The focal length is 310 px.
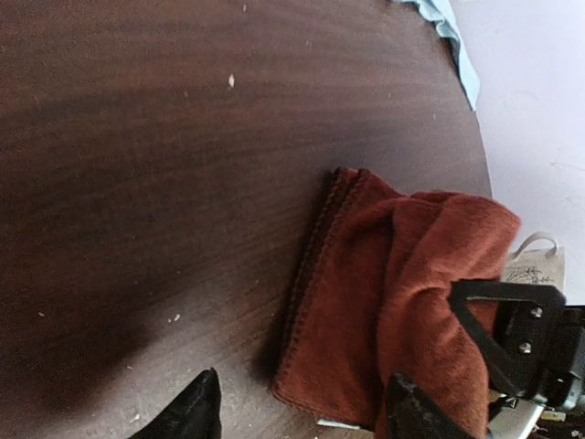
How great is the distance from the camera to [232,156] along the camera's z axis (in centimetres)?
13.9

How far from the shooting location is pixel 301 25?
175 millimetres

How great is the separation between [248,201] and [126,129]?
6.5 centimetres

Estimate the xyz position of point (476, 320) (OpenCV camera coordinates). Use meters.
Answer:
(0.089, 0.046, 0.133)

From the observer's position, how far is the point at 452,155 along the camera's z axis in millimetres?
350

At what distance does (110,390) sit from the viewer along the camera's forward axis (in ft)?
0.305

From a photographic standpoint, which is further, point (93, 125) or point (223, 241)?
point (223, 241)

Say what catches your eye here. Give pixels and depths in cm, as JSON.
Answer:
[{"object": "red towel", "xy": [366, 302], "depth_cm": 15.0}]

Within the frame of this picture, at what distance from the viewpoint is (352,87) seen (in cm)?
20.8

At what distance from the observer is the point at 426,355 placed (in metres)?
0.118

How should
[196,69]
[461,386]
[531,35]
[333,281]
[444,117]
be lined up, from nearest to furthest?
[461,386] → [196,69] → [333,281] → [444,117] → [531,35]

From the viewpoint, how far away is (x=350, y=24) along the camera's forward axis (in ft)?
0.708

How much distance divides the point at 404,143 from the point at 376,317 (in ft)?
0.569

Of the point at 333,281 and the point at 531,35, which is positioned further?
the point at 531,35

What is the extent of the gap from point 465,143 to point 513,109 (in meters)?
0.211

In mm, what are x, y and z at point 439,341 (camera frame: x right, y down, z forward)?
(61, 49, 119)

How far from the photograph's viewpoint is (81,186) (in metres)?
0.093

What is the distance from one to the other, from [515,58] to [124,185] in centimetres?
66.3
